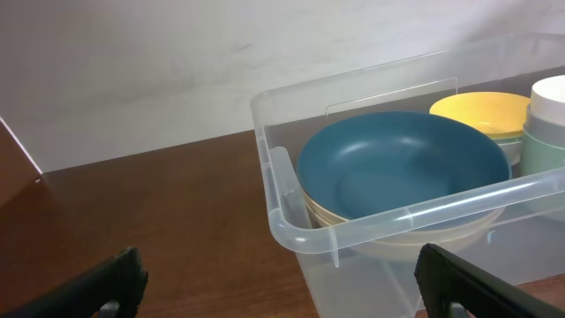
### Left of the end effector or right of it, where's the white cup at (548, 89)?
Right

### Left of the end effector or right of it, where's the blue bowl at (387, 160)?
Right

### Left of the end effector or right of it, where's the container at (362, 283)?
Right

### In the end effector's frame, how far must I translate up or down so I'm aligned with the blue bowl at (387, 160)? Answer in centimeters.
Down: 9.3 centimeters

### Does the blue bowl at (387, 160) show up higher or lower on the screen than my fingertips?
Higher

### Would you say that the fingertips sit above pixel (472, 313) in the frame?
Yes

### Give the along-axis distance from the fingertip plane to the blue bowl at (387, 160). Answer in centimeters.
Roughly 26.4 centimeters

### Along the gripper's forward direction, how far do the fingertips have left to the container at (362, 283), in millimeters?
Roughly 113 millimeters

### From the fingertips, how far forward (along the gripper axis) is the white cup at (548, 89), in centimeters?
Roughly 18.0 centimeters

